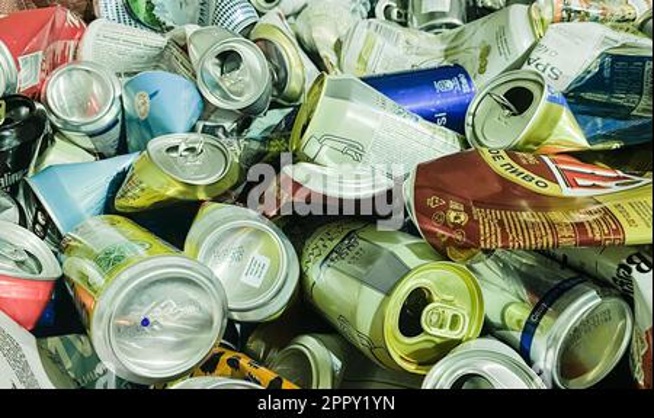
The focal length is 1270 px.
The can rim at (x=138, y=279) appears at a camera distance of 623 millimeters.
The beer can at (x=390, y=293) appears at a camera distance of 637 millimeters.
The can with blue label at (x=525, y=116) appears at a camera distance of 713 millimeters.
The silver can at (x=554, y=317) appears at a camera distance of 648 millimeters.
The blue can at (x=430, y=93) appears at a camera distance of 761 millimeters.
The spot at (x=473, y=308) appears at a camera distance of 653 millimeters.
